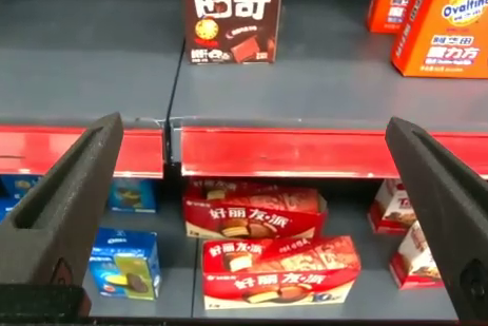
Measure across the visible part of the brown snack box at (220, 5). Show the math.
Physical span ≈ 7.9 cm
Edge pixels: (186, 5), (279, 5)
Apparent span = 279 − 186 = 93 px
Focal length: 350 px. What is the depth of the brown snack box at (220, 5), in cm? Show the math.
Distance from the camera = focal length × physical span / apparent span = 350 × 7.9 / 93 = 29.7 cm
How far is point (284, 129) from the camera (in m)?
0.258
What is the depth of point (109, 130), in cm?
11.3
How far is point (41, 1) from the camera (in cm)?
44.5
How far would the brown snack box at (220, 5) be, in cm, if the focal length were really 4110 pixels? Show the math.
Distance from the camera = focal length × physical span / apparent span = 4110 × 7.9 / 93 = 349.1 cm
